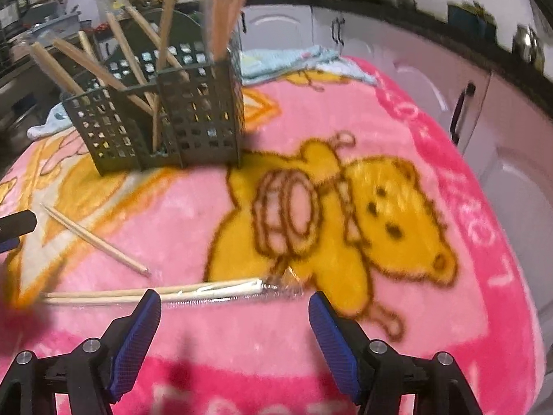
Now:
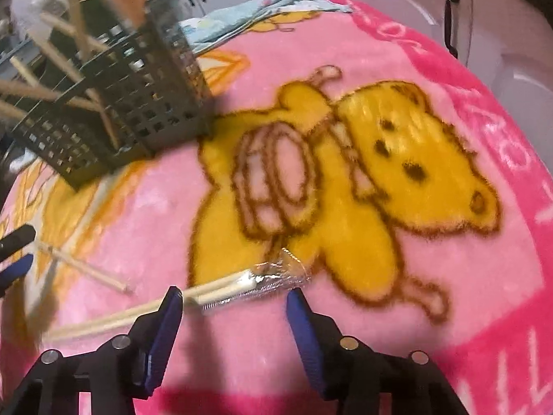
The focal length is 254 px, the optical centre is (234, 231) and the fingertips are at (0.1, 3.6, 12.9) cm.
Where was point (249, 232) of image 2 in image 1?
[260, 249]
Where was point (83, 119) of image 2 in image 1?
[135, 116]
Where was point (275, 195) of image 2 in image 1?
[285, 225]
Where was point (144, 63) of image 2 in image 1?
[209, 90]
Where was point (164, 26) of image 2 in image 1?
[233, 65]
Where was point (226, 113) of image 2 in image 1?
[255, 150]
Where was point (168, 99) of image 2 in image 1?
[216, 125]
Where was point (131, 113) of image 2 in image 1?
[181, 126]
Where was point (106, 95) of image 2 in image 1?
[166, 104]
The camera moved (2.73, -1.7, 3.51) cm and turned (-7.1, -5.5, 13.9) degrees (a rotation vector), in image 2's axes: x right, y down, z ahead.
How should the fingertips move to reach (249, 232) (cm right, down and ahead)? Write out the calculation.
In image 1: (260, 249)
Lens distortion: small
Without the rotation = (260, 249) rotated by (7.1, 5.5, -13.9) degrees = (285, 208)
Parallax in x = 285 - 249 = 36 px
Pixels from centre = 285 - 234 = 51 px
Depth = (focal length * move right - pixels from centre * move ahead) / parallax = (254 * 2.73 - 51 * 3.51) / 36 = (693.42 - 179.01) / 36 = 514.41 / 36 = 14.3 cm
Right of the camera = (x - centre x) * depth / focal length = (249 - 234) * 14.3 / 254 = 0.8 cm
Down from the camera = (y - centre y) * depth / focal length = (232 - 231) * 14.3 / 254 = 0.1 cm
Offset = (right, down, depth) - fingertips = (0.8, 0.1, 14.3) - (0.1, 3.6, 12.9) = (0.7, -3.5, 1.4) cm
Between the fingers? no
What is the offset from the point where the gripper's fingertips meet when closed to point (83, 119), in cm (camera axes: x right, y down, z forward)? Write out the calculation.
In image 1: (135, 116)
Lens distortion: too large to triangulate
Depth ≈ 17.2 cm
Right of the camera ≈ -12.8 cm
Down from the camera ≈ -9.5 cm
Offset = (right, down, depth) - fingertips = (-12.8, -9.5, 17.2) - (0.1, 3.6, 12.9) = (-12.9, -13.1, 4.3) cm
Between the fingers? no
